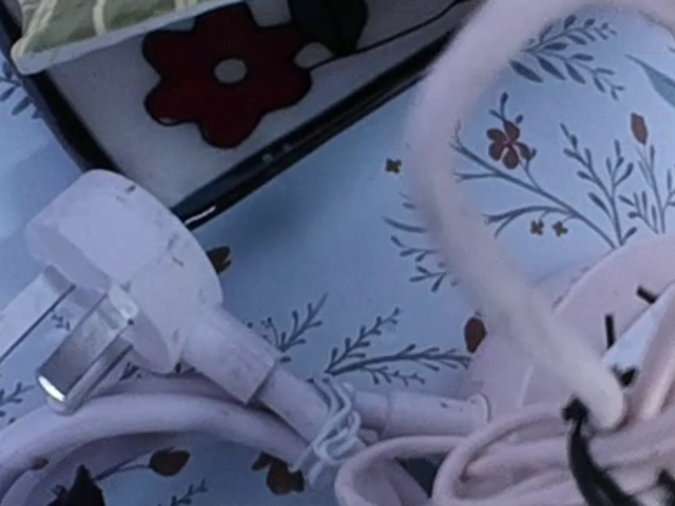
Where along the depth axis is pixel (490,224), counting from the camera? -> Approximately 143mm.
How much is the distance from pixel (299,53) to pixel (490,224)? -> Approximately 62mm.
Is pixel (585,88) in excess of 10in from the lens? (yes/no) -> No.
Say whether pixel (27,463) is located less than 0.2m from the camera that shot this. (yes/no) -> Yes.
